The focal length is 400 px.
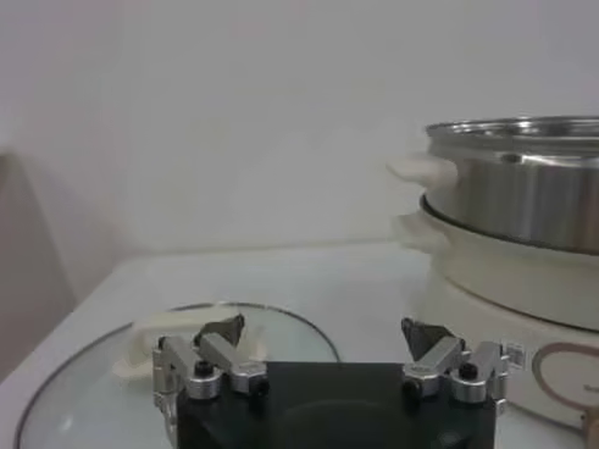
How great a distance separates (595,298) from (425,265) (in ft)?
1.168

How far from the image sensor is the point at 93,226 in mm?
719

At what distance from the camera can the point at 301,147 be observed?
67.3cm

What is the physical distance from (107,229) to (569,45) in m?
0.826

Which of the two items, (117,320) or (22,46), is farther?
(22,46)

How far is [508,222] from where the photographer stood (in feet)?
0.956

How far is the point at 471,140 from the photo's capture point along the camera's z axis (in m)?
0.305

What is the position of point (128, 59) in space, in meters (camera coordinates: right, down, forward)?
(-0.269, -0.260, 0.636)

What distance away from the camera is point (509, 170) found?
0.925 ft

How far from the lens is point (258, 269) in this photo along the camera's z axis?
0.637 meters

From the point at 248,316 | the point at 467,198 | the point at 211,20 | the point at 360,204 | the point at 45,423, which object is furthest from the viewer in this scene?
the point at 360,204

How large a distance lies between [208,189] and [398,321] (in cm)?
39.5

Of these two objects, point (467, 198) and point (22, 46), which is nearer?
point (467, 198)

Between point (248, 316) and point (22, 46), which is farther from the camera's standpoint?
point (22, 46)

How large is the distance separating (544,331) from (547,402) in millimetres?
60

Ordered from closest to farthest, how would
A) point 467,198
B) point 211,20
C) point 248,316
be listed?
point 467,198 → point 248,316 → point 211,20

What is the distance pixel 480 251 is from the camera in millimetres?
316

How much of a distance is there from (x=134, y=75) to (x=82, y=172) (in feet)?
0.625

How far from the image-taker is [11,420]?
365mm

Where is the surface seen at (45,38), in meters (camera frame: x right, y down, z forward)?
(-0.394, -0.288, 0.629)

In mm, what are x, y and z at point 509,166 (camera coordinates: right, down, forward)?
(150, -41, 281)

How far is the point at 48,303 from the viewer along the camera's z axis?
0.760 m

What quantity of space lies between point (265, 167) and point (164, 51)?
0.782 ft
